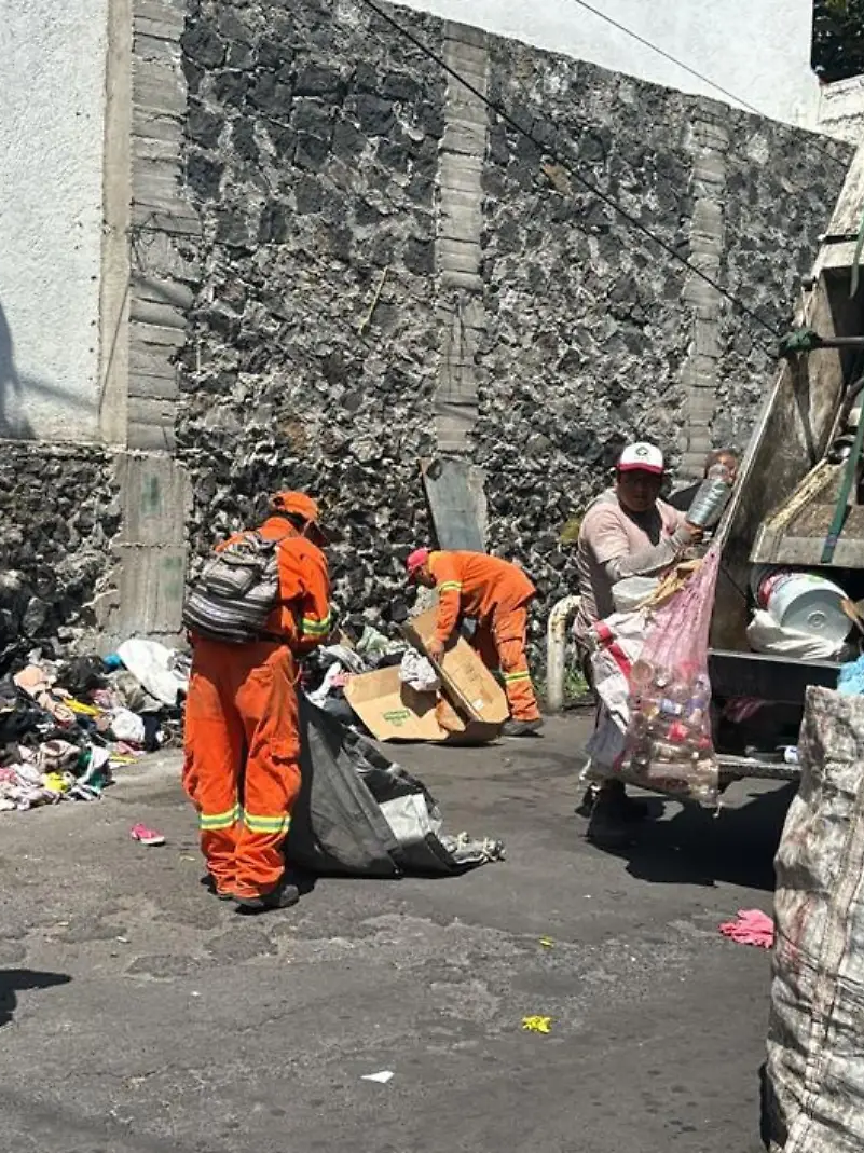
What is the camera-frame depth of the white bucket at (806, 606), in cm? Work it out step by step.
Edges: (758, 596), (853, 620)
True span parallel to the image plane ≈ 33.1 cm
Span in pixels = √((853 - 758)² + (620 - 596)²) = 98 px
Focal length ≈ 1680 px
Distance from the camera = focal length × true span / span in pixels = 1680 × 33.1 / 98 = 567.4 cm
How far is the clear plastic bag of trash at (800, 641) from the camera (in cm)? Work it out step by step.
Edges: (748, 624), (841, 659)
True span parallel to the image plane ≈ 33.8 cm
Span in pixels = √((841 - 748)² + (659 - 624)²) = 99 px
Distance from the camera = focal length × true span / span in pixels = 1680 × 33.8 / 99 = 573.6 cm
